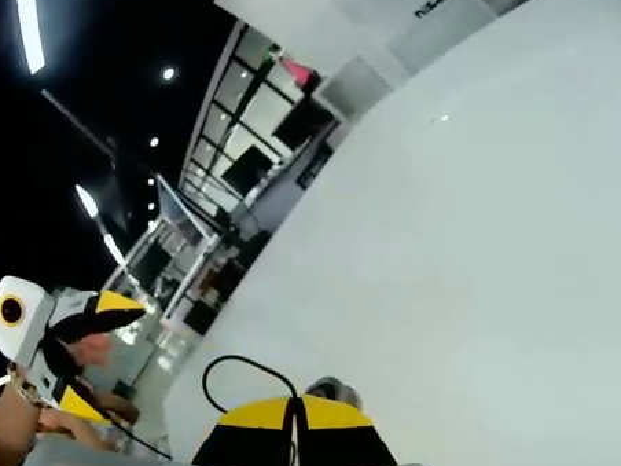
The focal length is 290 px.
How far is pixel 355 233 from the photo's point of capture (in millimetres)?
356

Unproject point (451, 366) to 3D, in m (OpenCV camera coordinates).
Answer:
(0.075, 0.068, 0.128)

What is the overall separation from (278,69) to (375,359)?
3.658m

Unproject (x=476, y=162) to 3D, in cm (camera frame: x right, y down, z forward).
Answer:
(15.8, -6.9, 24.0)

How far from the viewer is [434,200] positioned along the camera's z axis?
10.22 inches

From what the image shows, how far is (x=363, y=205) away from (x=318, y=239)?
0.094 metres

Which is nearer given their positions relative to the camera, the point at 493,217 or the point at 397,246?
the point at 493,217

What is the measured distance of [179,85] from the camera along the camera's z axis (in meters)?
3.244

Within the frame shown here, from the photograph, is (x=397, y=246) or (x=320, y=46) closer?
(x=397, y=246)

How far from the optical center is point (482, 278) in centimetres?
15.2

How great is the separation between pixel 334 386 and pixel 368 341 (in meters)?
0.050

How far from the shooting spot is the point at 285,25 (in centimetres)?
204.5

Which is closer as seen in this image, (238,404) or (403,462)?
(403,462)

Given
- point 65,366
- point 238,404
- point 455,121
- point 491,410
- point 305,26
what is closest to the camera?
point 491,410

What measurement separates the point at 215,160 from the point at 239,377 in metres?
5.006

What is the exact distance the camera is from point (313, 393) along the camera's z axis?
161 mm

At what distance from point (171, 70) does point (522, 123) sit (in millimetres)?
3801

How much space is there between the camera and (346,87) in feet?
5.293

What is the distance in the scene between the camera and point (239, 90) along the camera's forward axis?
3567 mm

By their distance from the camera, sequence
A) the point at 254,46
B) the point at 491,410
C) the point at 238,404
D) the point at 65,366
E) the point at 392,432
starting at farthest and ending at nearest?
the point at 254,46 → the point at 238,404 → the point at 65,366 → the point at 392,432 → the point at 491,410

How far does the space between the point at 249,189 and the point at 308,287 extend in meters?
2.629

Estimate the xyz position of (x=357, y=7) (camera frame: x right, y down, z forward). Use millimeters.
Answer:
(404, -1816, 1793)

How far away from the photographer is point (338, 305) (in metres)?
0.264
